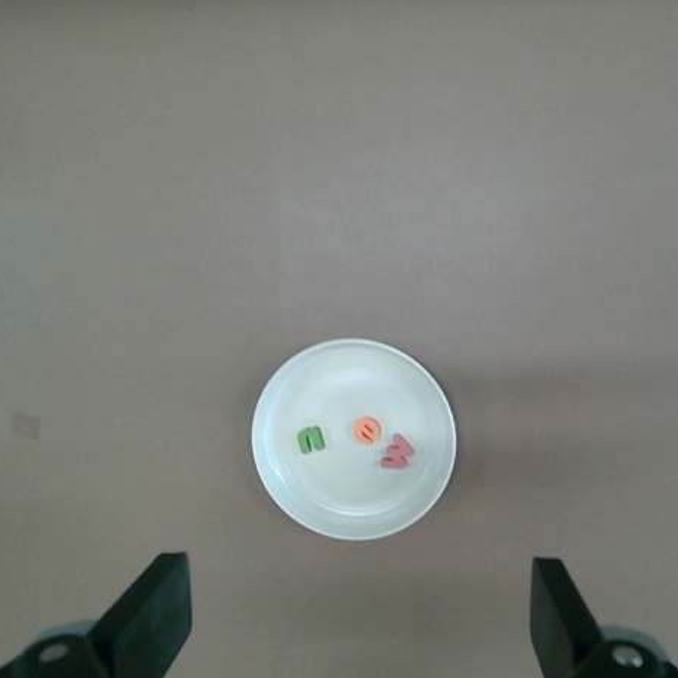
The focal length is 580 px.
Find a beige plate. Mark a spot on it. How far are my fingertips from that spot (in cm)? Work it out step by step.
Where the fingertips would meet: pixel (366, 569), depth ≈ 16.4 cm
Beige plate: pixel (354, 510), depth ≈ 58.4 cm
Forward = object depth - fingertip depth = 58.4 - 16.4 = 42.0 cm
Right of the fingertips ≈ -3.9 cm
Down from the fingertips ≈ 9.4 cm
Total distance = sqrt(forward^2 + right^2 + down^2) = sqrt(42.0^2 + (-3.9)^2 + 9.4^2) = 43.2 cm
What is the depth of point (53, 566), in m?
0.617
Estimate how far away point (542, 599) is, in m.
0.136
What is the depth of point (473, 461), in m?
0.580
